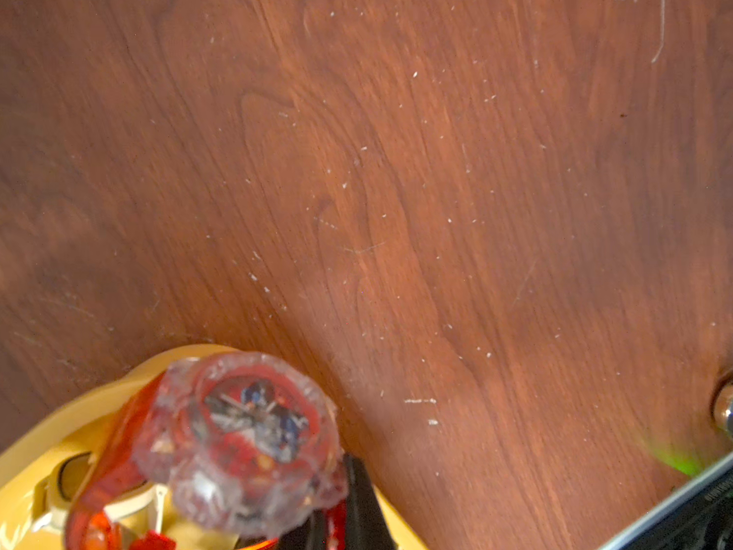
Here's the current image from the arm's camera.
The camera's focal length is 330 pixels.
Guess how far the spot at (541, 74) is from the lens. Measure in cm. Use a full sentence.
=> The spot at (541, 74) has a depth from the camera of 17.2 cm.
Identify the one closer to the camera: the spot at (43, 185) or the spot at (544, 548). Use a full sentence.
=> Looking at the spot at (43, 185) and the spot at (544, 548), the camera sits closer to the spot at (43, 185).
The spot at (721, 548) vs the spot at (643, 255): how much deeper into the scene is the first? Measure in cm. Use a full sentence.
=> The depth of the spot at (721, 548) exceeds that of the spot at (643, 255) by 4.6 cm.
Judging from the image, how far is the spot at (721, 548) from the spot at (541, 74)? Measure in cm. Use a full sentence.
=> Going straight from the spot at (721, 548) to the spot at (541, 74) covers 33.4 cm.
What depth does the camera see the spot at (446, 491) at? Measure in cm. Tell me briefly.
=> The depth of the spot at (446, 491) is 19.9 cm.
What's the camera depth reading for the spot at (342, 385)? Measure in cm. Use a full sentence.
=> From the viewpoint of this photo, the spot at (342, 385) is 16.5 cm away.
I need the actual distance from the spot at (446, 491) to the spot at (43, 185), not the on-screen one. Measure in cm. Use a full sentence.
=> The actual distance between the spot at (446, 491) and the spot at (43, 185) is close to 24.1 cm.
